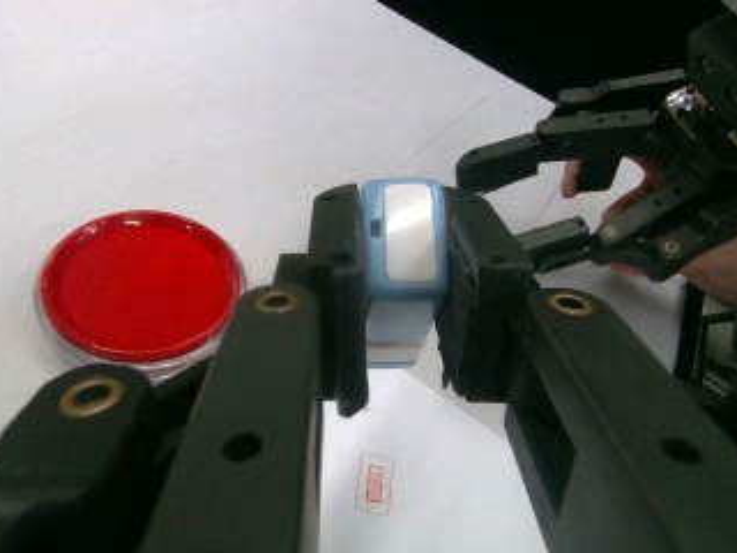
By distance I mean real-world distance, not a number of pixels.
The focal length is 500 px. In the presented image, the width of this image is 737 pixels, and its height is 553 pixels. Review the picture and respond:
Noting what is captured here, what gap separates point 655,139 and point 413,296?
0.626ft

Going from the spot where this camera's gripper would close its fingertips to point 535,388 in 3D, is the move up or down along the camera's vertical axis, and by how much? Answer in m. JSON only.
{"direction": "down", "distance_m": 0.022}

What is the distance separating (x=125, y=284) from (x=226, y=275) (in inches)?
1.57

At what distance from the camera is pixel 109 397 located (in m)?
0.061

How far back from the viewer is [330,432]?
19.9cm

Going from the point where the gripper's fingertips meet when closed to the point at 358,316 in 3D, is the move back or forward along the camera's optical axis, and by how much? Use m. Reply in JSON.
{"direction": "back", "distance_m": 0.021}

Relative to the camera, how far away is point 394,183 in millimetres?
107

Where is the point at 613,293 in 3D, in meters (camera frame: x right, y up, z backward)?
(0.153, -0.011, -0.313)

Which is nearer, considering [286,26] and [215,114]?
[215,114]

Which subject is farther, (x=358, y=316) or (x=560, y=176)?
(x=560, y=176)

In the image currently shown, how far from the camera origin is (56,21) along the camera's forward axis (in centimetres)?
31.4

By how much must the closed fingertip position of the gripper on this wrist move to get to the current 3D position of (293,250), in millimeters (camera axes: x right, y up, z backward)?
(-41, 9, -147)

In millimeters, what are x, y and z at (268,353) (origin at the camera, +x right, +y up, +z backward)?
(-14, -10, -67)

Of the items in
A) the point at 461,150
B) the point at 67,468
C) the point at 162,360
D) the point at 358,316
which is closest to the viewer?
the point at 67,468

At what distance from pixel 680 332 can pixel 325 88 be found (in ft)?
0.942

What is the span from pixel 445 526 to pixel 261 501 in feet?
0.541

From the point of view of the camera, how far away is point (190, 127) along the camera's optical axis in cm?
29.0

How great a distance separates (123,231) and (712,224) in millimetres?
238

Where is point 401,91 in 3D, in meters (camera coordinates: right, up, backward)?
(0.026, 0.146, -0.395)

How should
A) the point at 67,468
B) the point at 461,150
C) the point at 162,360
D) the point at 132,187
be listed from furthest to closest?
the point at 461,150 > the point at 132,187 > the point at 162,360 > the point at 67,468

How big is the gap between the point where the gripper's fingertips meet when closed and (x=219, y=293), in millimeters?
120

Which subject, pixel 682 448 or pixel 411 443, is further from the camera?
pixel 411 443

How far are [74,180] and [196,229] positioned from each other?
2.83 inches

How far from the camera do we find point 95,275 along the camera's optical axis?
19.6 centimetres

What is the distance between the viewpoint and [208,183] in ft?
0.872

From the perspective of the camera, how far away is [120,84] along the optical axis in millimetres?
295

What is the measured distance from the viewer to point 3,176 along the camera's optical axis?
22.7 cm
